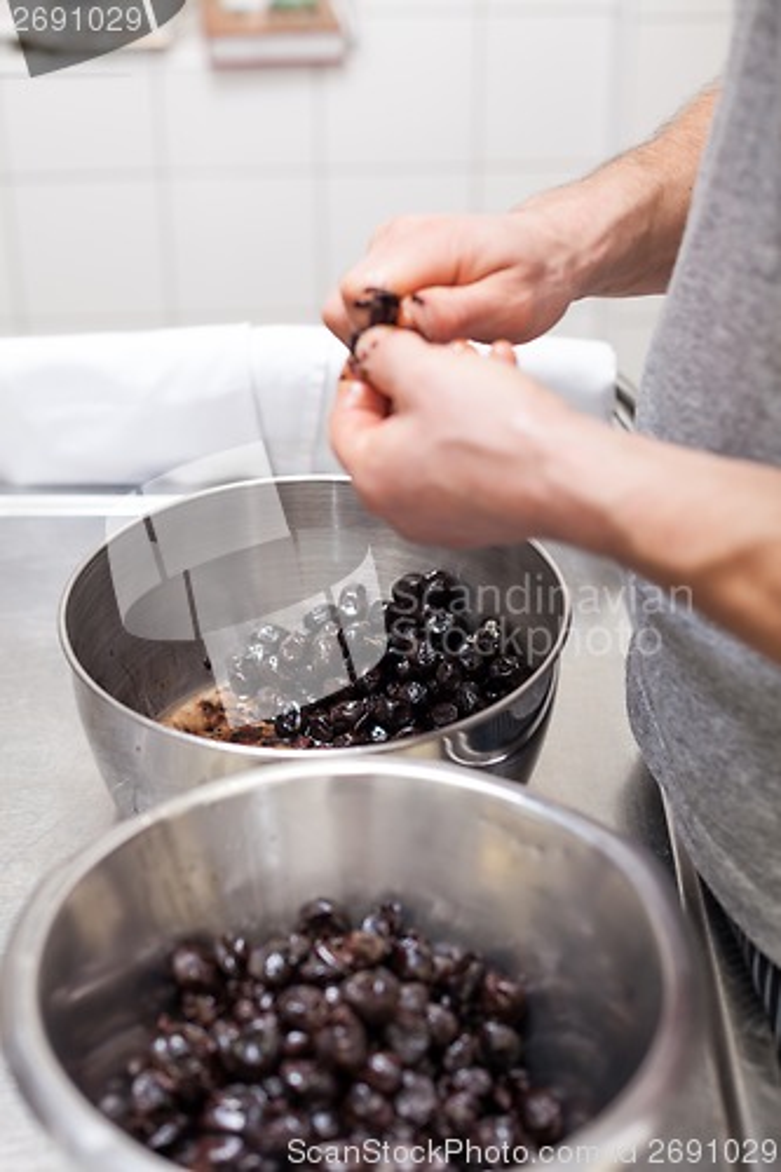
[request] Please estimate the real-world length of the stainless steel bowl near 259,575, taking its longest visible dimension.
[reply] approximately 10.0 inches
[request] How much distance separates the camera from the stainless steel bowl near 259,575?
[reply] approximately 39.4 inches
